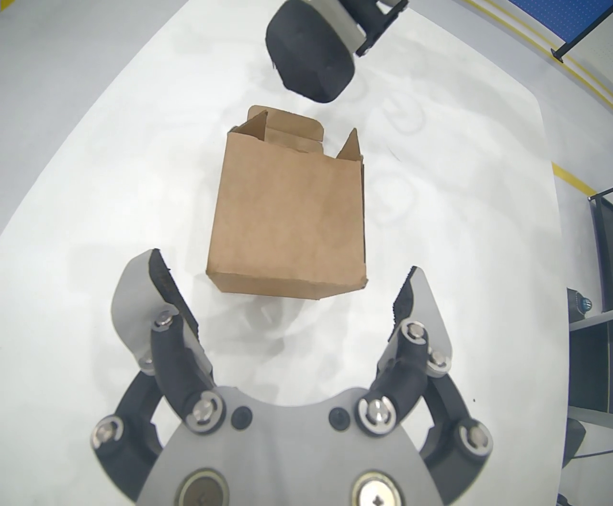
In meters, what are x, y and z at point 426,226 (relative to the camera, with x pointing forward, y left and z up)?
(0.246, -0.145, 0.033)

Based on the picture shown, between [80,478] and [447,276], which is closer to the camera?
[80,478]

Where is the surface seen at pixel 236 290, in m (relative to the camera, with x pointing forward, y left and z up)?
(0.163, 0.040, -0.024)

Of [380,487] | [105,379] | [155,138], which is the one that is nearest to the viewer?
[380,487]

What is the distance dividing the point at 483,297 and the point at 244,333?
0.832 ft

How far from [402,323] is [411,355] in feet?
0.044

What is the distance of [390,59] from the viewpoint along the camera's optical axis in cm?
30.7

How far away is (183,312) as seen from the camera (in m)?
0.088

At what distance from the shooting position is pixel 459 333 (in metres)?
0.221

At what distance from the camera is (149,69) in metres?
0.215

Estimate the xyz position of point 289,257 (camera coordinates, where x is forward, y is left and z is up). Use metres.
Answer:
(0.113, 0.002, 0.000)

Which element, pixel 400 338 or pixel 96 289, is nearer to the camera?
pixel 400 338

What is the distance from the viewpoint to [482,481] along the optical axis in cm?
18.6

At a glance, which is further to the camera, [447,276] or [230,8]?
[230,8]

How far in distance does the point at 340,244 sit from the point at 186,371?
8.9 centimetres

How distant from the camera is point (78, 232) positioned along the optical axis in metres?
0.165

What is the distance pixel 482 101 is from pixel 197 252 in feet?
1.572

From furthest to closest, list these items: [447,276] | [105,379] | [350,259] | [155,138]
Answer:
[447,276], [155,138], [105,379], [350,259]

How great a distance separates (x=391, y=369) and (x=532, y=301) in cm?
32.1

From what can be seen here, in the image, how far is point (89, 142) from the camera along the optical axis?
184 millimetres

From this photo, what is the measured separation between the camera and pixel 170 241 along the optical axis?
0.180 metres

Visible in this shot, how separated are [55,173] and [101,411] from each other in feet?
0.602

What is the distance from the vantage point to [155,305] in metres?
0.078
